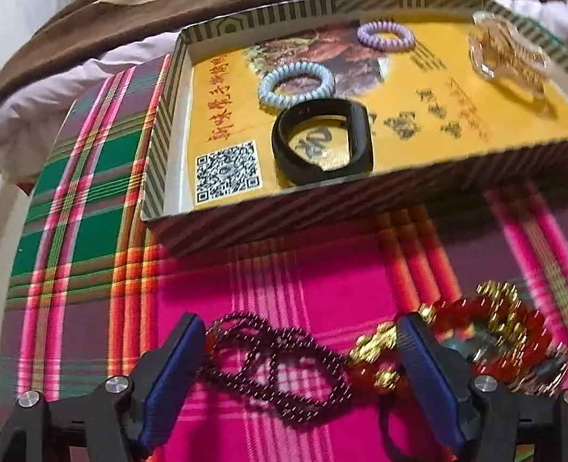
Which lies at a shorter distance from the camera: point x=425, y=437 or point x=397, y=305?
Point x=425, y=437 is nearer.

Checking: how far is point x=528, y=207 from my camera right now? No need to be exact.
It's about 6 inches away.

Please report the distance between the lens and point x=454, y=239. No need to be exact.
Close to 6 inches.

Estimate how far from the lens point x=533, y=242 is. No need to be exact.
That's 5 inches.

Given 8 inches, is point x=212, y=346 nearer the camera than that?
Yes.

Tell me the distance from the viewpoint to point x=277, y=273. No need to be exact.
The depth is 6 inches.

